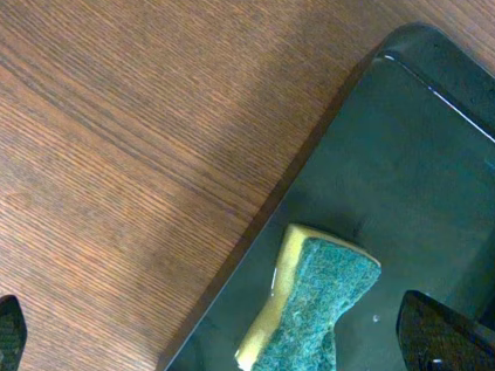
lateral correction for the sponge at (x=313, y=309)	Right 5.7 centimetres
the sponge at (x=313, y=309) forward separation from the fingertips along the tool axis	9.2 centimetres
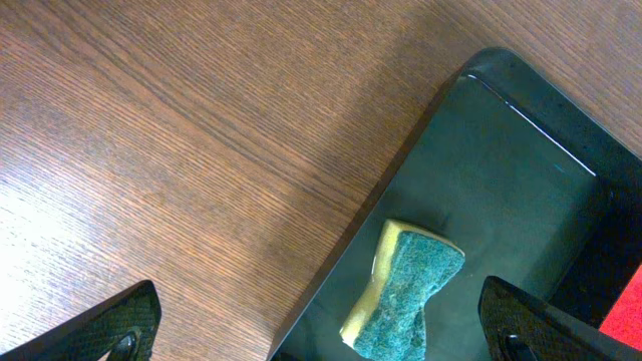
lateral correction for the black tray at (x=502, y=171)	Right 14.1 centimetres
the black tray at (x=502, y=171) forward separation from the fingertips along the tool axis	16.0 centimetres
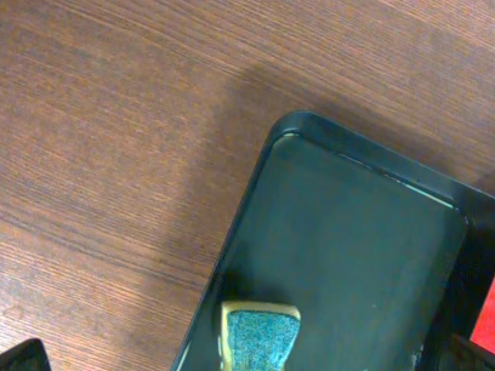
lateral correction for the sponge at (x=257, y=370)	Right 0.8 centimetres
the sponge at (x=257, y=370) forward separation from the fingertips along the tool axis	12.4 centimetres
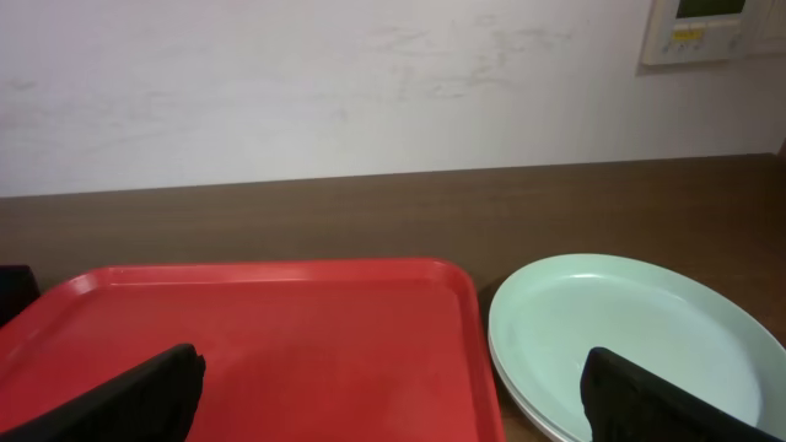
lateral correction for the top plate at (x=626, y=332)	Right 18.0 centimetres
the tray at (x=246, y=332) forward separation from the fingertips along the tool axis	19.5 centimetres
